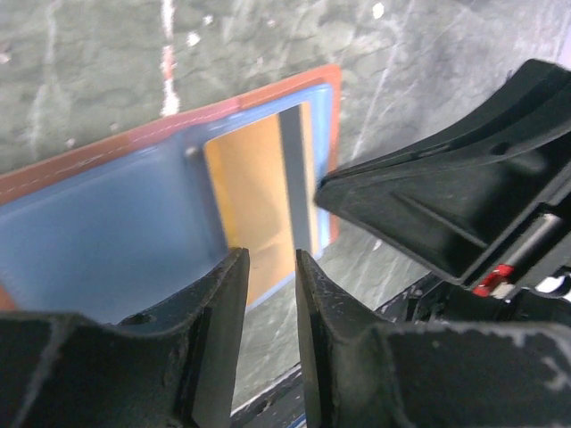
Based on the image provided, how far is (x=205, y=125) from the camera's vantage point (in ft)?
0.42

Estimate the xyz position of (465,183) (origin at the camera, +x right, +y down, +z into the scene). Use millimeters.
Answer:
(81, -15, 156)

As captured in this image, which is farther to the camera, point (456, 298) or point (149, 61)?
point (456, 298)

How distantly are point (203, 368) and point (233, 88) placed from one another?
10.1 cm

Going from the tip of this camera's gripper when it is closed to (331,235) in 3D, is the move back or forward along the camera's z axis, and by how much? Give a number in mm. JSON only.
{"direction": "forward", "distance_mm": 68}

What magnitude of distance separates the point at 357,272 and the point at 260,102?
163mm

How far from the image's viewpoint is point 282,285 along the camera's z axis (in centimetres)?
19.8

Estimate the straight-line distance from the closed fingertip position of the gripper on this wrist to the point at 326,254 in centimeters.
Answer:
7.9

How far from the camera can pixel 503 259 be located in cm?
15.7

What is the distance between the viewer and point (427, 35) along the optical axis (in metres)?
0.22

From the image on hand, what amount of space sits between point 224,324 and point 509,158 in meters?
0.13

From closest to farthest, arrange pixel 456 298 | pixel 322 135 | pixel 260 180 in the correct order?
1. pixel 260 180
2. pixel 322 135
3. pixel 456 298

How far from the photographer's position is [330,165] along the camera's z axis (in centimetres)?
18.8

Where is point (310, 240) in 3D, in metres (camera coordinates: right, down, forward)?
(0.015, 0.014, 0.197)

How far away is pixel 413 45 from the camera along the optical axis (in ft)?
0.70

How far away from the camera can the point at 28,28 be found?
3.44 inches

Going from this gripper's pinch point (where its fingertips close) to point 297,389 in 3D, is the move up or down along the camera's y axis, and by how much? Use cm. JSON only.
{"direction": "down", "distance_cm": 10.9}

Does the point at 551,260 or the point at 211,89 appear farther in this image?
the point at 551,260

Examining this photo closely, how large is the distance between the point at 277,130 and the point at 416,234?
86mm

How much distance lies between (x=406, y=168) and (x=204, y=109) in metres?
0.09

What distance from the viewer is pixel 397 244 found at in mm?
173

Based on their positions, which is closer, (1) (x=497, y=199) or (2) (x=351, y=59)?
(1) (x=497, y=199)

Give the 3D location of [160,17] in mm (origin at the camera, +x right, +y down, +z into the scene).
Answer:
(-39, -62, 108)

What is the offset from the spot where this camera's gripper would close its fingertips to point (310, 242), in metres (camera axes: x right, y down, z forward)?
(0.013, -0.004, 0.048)

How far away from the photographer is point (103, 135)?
10.8cm

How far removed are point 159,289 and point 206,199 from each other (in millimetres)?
39

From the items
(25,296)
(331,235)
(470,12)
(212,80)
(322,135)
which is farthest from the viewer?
(470,12)
